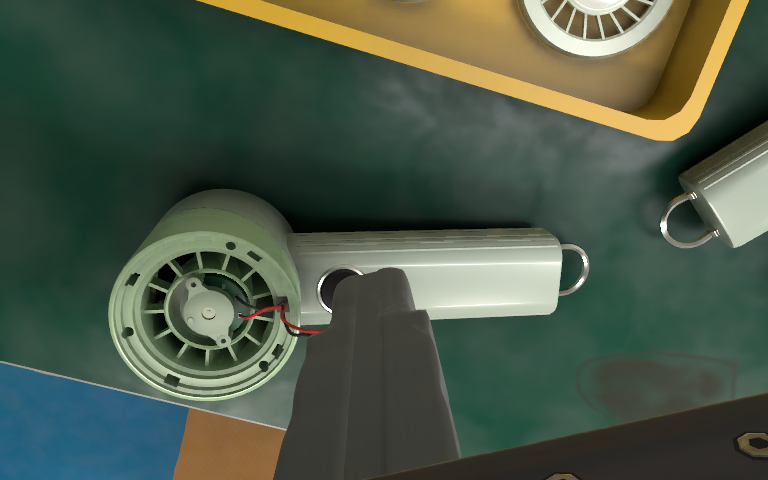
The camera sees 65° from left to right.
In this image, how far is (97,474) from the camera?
3.798 feet

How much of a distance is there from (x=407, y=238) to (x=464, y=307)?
0.035 metres

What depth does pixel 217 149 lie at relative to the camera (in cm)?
24.9

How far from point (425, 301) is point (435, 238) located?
0.98 inches

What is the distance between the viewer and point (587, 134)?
0.824 ft

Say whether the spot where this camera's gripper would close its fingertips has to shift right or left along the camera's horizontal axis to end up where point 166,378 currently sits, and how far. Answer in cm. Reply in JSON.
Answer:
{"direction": "left", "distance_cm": 7.3}

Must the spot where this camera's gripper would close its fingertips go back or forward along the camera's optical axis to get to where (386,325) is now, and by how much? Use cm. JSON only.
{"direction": "back", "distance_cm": 4.5}

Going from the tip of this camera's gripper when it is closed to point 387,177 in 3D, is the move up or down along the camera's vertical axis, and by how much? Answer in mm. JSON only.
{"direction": "up", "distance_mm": 47}

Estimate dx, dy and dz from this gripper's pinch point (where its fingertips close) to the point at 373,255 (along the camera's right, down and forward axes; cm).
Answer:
(-0.2, -1.5, 4.2)

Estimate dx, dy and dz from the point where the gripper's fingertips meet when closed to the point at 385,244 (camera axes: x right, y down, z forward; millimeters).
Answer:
(2, -19, 45)

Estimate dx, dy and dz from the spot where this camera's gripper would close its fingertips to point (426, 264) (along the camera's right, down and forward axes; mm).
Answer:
(18, -11, 44)

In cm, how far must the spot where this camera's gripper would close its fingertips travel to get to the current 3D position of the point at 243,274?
5.3

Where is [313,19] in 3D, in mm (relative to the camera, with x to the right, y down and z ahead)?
(-24, -76, 208)

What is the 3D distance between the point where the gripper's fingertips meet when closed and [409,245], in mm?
51

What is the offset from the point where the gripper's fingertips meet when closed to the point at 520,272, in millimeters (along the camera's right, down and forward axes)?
(55, -8, 51)

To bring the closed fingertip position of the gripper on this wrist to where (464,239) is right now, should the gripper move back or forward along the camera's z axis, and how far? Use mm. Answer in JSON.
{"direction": "forward", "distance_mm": 51}

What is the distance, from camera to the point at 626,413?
287mm

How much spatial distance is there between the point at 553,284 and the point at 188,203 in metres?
0.145

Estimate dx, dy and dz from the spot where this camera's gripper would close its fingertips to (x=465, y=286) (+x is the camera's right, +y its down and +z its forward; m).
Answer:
(0.033, -0.003, 0.049)

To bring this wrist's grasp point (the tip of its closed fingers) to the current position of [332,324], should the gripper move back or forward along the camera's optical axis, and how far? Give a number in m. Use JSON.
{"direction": "back", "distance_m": 0.035}
